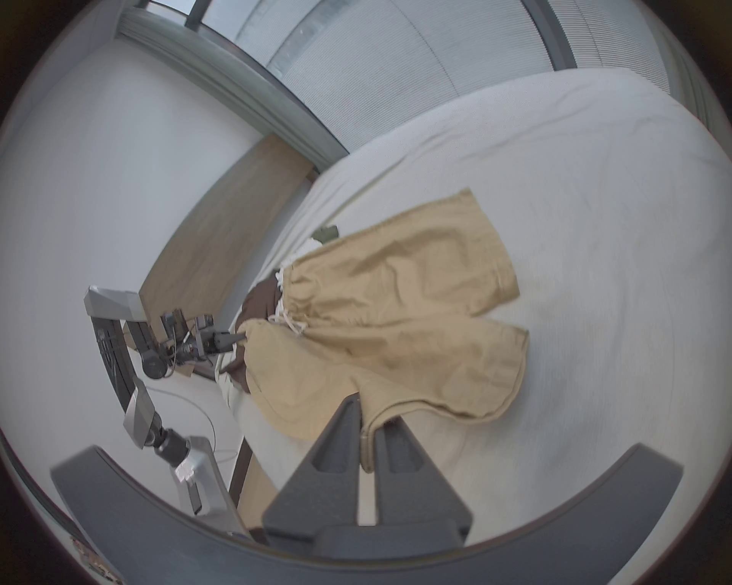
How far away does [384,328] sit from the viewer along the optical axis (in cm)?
26.5

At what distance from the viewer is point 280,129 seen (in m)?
0.98

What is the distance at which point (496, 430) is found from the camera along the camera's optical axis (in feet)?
0.48

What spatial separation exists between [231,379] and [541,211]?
0.79m

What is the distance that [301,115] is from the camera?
0.90 m

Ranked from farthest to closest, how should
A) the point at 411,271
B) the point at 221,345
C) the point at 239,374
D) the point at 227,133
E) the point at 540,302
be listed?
the point at 227,133 → the point at 239,374 → the point at 221,345 → the point at 411,271 → the point at 540,302

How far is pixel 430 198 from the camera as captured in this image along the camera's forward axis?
374 millimetres

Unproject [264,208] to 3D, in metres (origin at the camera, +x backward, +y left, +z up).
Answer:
(-1.017, 0.584, 0.498)

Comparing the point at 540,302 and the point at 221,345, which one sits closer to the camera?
the point at 540,302

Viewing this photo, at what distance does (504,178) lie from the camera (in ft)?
0.89

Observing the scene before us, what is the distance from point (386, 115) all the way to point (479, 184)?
1015 millimetres

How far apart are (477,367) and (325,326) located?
26.6 centimetres

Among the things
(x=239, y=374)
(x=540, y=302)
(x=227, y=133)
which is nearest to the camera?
(x=540, y=302)

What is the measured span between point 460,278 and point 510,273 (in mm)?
65

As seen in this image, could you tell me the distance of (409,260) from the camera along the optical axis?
325 mm

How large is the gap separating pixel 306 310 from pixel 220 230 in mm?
844

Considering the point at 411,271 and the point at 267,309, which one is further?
the point at 267,309

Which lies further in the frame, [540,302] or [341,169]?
[341,169]

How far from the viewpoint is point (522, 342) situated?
0.16 m

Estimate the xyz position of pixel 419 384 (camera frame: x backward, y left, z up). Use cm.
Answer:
(-19.5, -5.7, -9.6)

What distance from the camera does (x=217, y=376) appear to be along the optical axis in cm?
73.8

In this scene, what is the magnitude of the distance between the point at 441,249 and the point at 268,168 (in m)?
1.24

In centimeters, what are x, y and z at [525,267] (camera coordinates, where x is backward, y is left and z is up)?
(-19.7, -19.2, 3.2)
